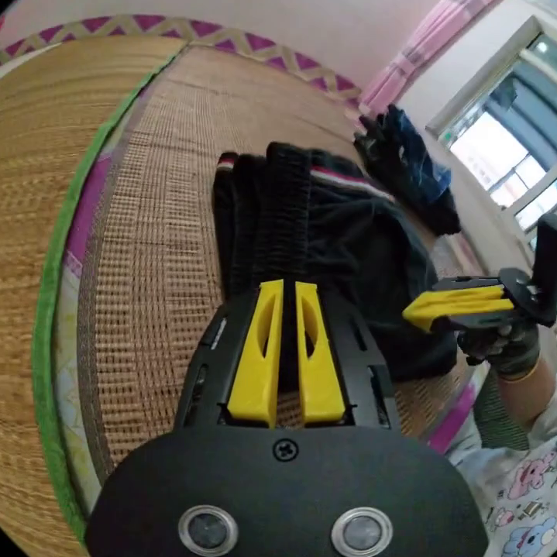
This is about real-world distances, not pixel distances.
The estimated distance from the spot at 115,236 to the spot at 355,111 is 199.0 cm.
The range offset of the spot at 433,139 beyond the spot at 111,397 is 98.5 cm.
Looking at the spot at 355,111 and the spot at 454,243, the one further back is the spot at 355,111.
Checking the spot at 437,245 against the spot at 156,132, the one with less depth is the spot at 156,132.
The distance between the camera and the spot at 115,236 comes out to 15.5 cm.
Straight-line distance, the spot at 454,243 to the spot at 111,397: 104.4 cm.
